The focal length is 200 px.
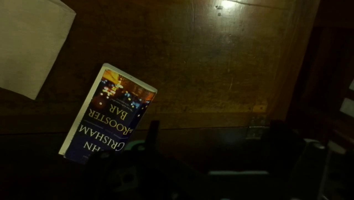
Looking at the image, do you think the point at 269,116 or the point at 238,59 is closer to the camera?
the point at 238,59

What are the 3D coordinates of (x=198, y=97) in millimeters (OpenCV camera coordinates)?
(43, -8, 428)

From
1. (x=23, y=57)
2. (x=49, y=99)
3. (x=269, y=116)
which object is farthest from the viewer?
(x=269, y=116)

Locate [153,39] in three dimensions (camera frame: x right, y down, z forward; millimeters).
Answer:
(-45, -111, 369)

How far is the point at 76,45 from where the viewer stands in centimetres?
34.7

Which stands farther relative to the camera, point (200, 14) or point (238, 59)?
point (238, 59)

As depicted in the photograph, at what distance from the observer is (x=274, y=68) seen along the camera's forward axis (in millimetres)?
437

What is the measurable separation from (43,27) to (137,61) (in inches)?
6.12

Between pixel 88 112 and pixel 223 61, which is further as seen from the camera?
pixel 223 61

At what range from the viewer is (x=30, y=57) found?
13.18 inches

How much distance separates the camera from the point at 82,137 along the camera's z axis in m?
0.38

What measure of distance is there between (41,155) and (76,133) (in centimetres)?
9.7

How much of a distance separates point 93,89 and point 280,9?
1.253ft

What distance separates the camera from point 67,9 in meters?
0.33

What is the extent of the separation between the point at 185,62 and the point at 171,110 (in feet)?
0.34

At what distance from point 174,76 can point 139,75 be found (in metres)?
0.07

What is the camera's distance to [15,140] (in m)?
0.38

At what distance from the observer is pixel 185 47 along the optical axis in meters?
0.39

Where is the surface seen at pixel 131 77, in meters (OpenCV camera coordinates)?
(-0.085, -0.043, 0.368)

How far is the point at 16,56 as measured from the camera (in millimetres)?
330

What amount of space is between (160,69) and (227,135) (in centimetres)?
22.1

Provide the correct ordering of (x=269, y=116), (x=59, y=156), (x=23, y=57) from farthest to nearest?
(x=269, y=116) → (x=59, y=156) → (x=23, y=57)

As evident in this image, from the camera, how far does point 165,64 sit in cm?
39.0
